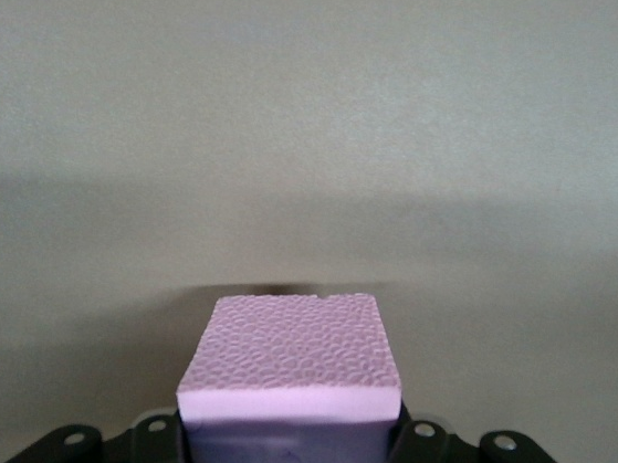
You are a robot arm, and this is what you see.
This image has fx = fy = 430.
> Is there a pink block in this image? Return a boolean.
True
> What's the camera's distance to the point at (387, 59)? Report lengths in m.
0.194
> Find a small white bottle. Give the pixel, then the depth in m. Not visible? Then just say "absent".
absent
